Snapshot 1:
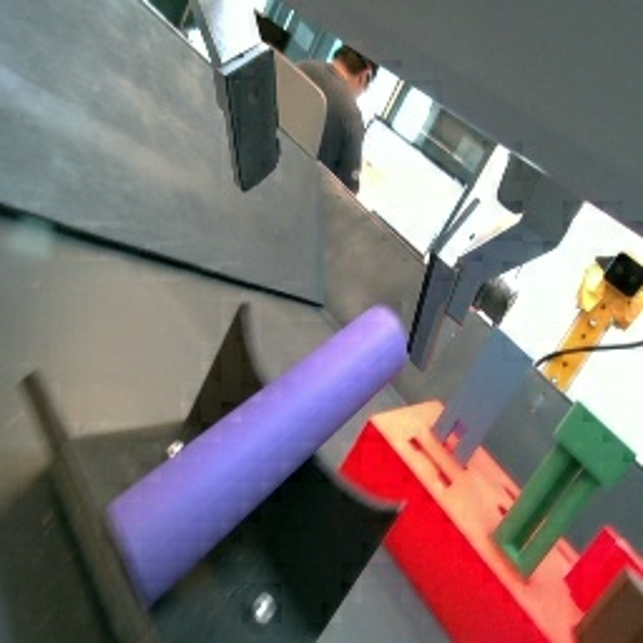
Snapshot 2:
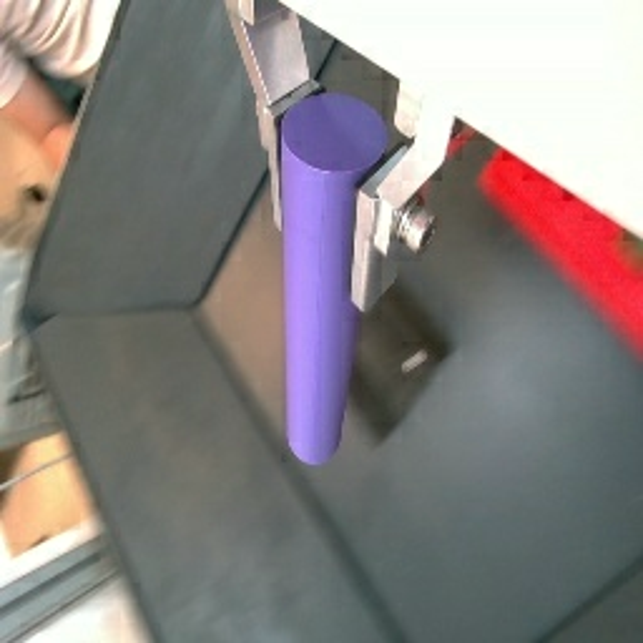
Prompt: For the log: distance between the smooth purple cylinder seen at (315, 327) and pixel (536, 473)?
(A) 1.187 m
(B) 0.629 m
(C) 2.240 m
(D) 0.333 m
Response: D

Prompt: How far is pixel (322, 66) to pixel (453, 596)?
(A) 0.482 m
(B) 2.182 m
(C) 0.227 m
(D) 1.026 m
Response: A

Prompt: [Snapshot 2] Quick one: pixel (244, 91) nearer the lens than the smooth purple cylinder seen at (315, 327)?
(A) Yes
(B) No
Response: B

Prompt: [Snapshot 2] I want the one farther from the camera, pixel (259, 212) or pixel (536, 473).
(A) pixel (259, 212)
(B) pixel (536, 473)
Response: A

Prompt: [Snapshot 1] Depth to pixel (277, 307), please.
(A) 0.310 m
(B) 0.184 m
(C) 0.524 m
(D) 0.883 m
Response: C

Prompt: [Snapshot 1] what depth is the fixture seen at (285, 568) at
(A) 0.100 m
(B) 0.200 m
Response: B

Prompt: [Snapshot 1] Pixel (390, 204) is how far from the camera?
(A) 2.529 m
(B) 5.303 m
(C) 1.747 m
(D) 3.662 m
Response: A

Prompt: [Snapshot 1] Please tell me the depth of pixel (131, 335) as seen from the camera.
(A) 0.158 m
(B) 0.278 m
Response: B

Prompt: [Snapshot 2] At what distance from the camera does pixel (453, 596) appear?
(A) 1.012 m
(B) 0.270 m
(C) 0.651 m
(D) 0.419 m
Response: D

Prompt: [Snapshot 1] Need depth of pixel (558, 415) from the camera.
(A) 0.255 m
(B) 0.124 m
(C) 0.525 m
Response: C

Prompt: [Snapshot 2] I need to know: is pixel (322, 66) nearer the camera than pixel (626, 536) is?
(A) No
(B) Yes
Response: A

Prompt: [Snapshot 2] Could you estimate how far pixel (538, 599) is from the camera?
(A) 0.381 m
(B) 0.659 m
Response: A

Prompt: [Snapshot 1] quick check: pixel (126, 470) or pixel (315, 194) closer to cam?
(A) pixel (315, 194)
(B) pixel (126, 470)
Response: B

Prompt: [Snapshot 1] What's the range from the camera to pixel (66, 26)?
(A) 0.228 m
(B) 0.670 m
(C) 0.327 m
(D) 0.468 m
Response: C

